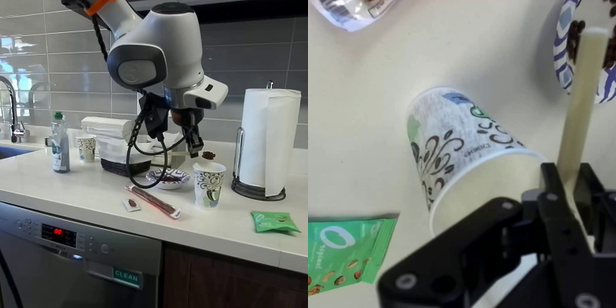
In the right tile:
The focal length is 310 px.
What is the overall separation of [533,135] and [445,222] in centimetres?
18.3

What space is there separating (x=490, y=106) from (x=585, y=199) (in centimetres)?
17.6

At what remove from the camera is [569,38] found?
0.922 ft

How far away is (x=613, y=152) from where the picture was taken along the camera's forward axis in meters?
0.434

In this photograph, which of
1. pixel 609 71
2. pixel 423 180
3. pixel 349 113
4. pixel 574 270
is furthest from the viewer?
pixel 609 71

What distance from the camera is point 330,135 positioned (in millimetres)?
259

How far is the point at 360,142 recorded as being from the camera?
0.892 feet

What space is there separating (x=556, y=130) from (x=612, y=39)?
0.113m

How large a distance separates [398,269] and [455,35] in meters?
0.199

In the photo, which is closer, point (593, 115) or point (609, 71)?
point (609, 71)

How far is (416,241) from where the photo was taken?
0.378 metres

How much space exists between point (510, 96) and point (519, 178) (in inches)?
4.58

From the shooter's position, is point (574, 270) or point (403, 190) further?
point (403, 190)

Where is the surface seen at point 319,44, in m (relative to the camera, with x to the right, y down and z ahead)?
(-0.090, -0.071, 0.219)

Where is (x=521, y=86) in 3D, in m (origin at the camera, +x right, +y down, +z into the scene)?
(0.058, -0.066, 0.298)

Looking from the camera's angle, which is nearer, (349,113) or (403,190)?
(349,113)

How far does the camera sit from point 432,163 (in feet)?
0.660

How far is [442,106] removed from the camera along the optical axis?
0.237m

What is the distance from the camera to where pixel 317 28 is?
21.3 centimetres

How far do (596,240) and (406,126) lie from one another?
194 millimetres

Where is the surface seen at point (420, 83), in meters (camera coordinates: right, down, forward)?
(-0.033, -0.057, 0.259)

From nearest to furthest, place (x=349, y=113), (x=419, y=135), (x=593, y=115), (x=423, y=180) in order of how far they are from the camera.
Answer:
(x=423, y=180)
(x=419, y=135)
(x=349, y=113)
(x=593, y=115)

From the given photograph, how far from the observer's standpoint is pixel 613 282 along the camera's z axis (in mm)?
79
